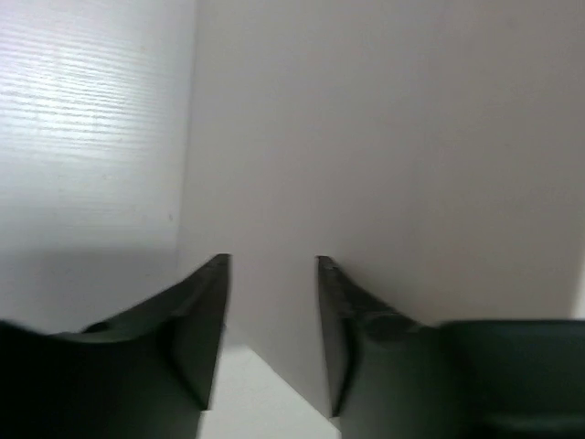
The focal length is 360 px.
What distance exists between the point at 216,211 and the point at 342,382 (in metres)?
0.195

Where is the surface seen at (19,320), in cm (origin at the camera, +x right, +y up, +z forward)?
(-19.3, -7.1, 25.8)

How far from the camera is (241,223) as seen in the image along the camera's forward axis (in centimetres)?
23.3

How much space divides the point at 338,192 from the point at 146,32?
0.220 m

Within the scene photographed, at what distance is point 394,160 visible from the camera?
5.17 inches

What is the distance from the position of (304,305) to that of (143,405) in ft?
0.382

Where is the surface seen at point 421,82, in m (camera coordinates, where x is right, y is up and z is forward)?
(0.046, 0.048, 0.121)

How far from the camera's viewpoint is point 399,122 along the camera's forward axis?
0.422ft

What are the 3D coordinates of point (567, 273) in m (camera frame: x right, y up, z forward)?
(0.071, -0.013, 0.089)

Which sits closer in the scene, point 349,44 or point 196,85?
point 349,44

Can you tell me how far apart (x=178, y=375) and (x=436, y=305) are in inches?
3.25

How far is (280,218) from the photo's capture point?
194 millimetres

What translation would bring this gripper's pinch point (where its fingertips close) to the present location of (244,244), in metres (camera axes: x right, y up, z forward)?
(-0.021, 0.003, 0.080)

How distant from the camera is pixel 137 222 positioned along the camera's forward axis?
0.292 metres

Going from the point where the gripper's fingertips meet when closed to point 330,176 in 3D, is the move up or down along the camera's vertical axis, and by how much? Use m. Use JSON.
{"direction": "up", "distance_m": 0.037}

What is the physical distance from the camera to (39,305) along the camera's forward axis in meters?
0.263

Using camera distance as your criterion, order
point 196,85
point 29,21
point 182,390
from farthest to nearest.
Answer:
point 196,85
point 29,21
point 182,390

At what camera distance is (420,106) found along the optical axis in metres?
0.122

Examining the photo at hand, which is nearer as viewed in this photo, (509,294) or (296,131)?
(509,294)

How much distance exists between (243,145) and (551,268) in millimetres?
177

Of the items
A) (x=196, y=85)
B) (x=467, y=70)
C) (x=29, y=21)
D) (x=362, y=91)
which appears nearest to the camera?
(x=467, y=70)

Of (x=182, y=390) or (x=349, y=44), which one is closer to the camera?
(x=182, y=390)

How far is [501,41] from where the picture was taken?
10.1 cm

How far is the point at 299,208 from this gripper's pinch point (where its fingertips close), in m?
0.040

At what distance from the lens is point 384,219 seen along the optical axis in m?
0.136

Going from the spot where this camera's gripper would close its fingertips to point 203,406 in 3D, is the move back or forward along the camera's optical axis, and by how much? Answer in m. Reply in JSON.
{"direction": "back", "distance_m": 0.039}
